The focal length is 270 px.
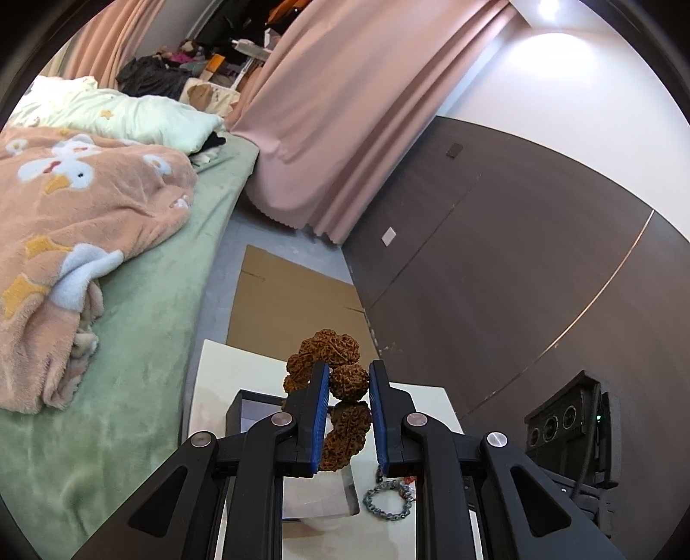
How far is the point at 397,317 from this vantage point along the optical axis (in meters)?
1.18

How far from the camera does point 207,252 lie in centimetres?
41.5

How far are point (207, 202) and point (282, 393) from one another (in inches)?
17.93

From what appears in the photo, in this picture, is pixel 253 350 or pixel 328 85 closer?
pixel 253 350

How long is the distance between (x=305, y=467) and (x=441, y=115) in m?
1.88

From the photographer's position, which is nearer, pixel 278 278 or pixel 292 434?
pixel 292 434

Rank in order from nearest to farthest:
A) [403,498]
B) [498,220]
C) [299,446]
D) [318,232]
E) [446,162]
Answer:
[299,446], [403,498], [498,220], [446,162], [318,232]

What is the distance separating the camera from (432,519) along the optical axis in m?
0.04

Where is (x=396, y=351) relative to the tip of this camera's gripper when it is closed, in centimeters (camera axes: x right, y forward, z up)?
(21.4, 99.4, -18.9)

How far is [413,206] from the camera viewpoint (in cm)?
131.9

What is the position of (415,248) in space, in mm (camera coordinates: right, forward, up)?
(325, 1213, 241)

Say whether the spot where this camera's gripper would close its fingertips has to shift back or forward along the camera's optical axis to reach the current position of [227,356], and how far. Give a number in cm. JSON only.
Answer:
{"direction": "forward", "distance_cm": 15.7}

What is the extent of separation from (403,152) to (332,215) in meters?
0.60

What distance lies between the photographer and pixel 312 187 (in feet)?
4.54

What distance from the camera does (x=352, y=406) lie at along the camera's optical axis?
0.12 m

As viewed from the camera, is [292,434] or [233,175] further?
[233,175]

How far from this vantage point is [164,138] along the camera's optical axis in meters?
0.46

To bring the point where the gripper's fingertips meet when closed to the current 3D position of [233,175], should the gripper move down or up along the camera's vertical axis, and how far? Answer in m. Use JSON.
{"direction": "up", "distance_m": 0.416}

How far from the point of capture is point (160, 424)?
0.607 feet

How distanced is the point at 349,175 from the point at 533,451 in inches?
61.96

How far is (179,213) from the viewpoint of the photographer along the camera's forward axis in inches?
15.15

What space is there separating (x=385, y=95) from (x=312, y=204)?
2.558 ft

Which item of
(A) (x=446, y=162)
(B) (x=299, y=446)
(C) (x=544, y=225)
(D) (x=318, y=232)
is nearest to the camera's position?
(B) (x=299, y=446)

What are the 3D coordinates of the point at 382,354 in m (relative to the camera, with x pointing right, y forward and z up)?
(0.164, 1.187, -0.251)

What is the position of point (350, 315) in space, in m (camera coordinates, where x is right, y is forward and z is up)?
(0.021, 1.333, -0.079)

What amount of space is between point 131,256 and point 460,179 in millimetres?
1257

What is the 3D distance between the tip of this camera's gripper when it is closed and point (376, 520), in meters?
0.23
